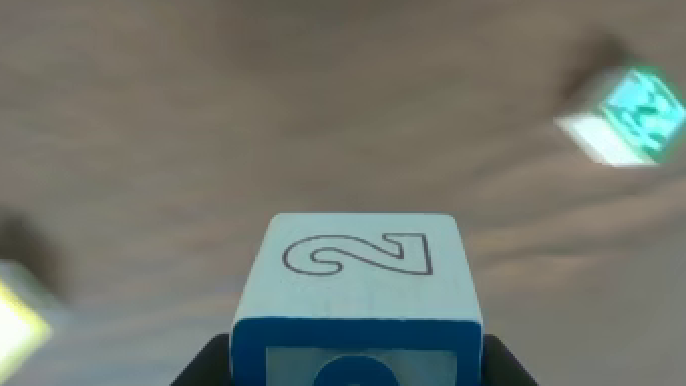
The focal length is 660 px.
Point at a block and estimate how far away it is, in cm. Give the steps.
Position in the image: (359, 318)
Opposite edges: (232, 356), (479, 356)
Size in pixels = 479 - 232 = 247 px
True size ≈ 2.8 cm
Depth = focal length · true size / size in pixels = 660 · 2.8 / 247 = 7.5 cm
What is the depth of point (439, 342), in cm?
7.5
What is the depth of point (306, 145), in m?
0.263
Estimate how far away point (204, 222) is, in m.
0.254
